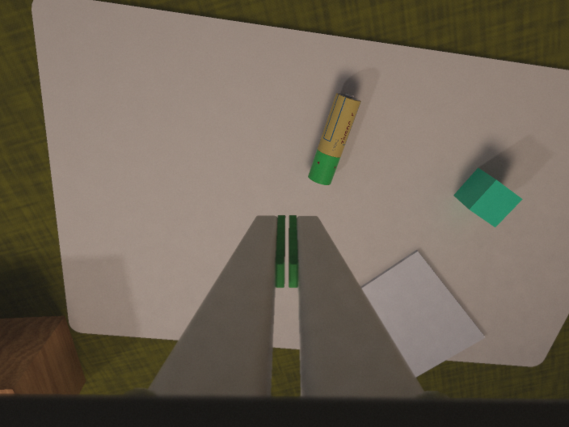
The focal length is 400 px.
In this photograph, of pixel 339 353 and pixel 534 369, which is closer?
pixel 339 353

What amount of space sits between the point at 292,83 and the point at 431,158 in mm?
94

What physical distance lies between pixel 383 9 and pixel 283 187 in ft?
0.36

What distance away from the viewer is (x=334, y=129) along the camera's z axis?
8.49 inches

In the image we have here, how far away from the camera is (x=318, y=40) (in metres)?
0.21

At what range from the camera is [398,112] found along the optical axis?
0.744ft

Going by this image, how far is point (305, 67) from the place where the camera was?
21.5cm

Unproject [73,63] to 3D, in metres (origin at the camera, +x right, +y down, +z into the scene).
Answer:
(-0.112, -0.079, 0.210)

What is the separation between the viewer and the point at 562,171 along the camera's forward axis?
24.5cm

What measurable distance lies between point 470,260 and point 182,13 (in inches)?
9.19

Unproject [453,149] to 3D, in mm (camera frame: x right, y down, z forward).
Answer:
(101, -38, 237)

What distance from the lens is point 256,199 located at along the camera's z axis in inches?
9.69

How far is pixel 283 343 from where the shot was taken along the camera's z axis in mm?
295

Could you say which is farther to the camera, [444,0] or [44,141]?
[44,141]

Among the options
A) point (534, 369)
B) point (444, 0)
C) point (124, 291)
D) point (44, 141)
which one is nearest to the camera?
point (444, 0)

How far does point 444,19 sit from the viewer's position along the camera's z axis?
0.684ft

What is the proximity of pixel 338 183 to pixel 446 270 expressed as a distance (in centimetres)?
10.2
